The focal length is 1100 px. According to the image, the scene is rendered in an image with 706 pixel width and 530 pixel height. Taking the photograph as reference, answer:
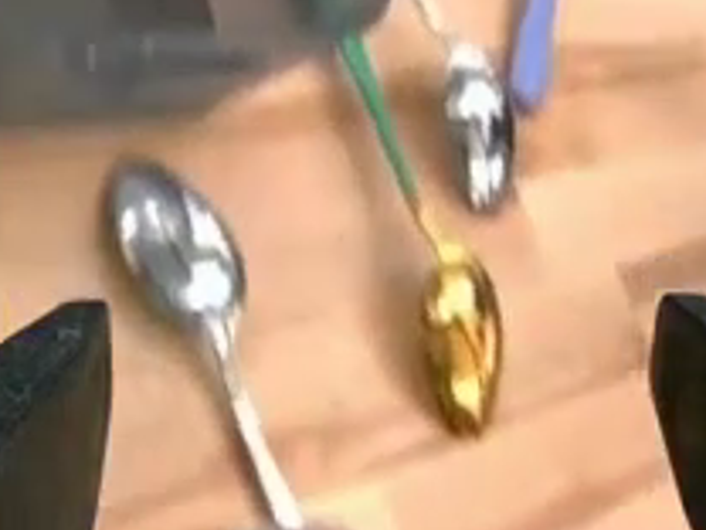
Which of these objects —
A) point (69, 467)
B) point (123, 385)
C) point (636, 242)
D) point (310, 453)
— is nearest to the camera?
point (69, 467)

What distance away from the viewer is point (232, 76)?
324 millimetres

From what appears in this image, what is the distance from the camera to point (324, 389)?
36.5 centimetres

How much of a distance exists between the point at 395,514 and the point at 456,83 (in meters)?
0.16

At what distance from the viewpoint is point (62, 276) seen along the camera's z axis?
319 millimetres

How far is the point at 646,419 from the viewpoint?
45.8cm

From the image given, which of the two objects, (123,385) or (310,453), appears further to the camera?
(310,453)

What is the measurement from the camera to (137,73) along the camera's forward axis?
0.30 meters

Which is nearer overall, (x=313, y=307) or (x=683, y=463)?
(x=683, y=463)

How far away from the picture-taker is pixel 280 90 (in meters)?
0.39

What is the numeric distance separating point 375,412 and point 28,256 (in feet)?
0.42

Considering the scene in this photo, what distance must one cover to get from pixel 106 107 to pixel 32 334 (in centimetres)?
24.2

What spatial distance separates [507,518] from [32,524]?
1.088ft

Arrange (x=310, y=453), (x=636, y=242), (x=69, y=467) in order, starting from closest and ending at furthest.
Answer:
(x=69, y=467), (x=310, y=453), (x=636, y=242)

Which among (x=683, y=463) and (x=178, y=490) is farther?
(x=178, y=490)

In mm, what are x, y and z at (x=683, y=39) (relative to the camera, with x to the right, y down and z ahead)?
(168, -116, 563)

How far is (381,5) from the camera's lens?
0.32m

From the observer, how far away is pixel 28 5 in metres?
0.34

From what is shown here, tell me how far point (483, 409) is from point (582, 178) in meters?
0.13

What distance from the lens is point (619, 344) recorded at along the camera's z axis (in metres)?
0.46

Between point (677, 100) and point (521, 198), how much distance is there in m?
0.14

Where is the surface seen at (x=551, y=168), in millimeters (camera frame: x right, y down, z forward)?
(83, -41, 469)

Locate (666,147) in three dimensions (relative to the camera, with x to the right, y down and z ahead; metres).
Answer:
(0.147, -0.056, 0.524)
